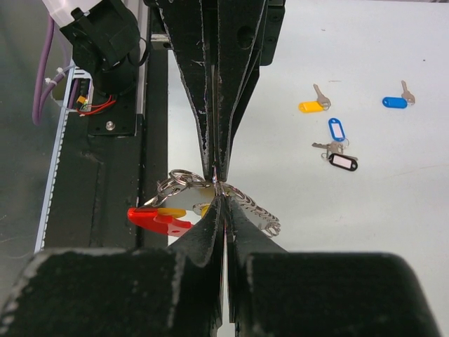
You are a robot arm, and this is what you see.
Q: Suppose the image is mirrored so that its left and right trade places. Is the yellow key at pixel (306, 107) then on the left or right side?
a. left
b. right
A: a
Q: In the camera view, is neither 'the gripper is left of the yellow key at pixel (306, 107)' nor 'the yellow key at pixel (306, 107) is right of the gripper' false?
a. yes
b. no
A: a
